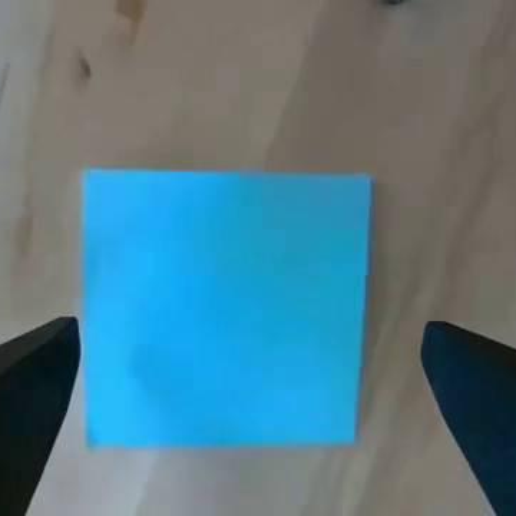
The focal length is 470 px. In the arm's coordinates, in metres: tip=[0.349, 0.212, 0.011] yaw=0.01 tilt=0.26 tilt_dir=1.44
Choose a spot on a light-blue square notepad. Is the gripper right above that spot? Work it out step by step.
Light-blue square notepad: at (224, 307)
Where the gripper would land: (254, 325)
Error right in the picture ≈ -0.008 m
Error up in the picture ≈ 0.005 m
Picture right, in the arm's axes = (cos(yaw), sin(yaw)) = (cos(0.01), sin(0.01)) = (1.000, 0.010)
Picture up, in the arm's axes = (-sin(yaw), cos(yaw)) = (-0.010, 1.000)
Move = error right · picture right + error up · picture up = -0.008 · (1.000, 0.010) + 0.005 · (-0.010, 1.000) = (-0.008, 0.005) m
Target = tip + move = (0.349, 0.212) + (-0.008, 0.005) = (0.341, 0.217) m
Distance to move = √((-0.008)² + 0.005²) = 0.009 m
Lined up (within 0.02 m)? 0.009 < 0.02, so yes
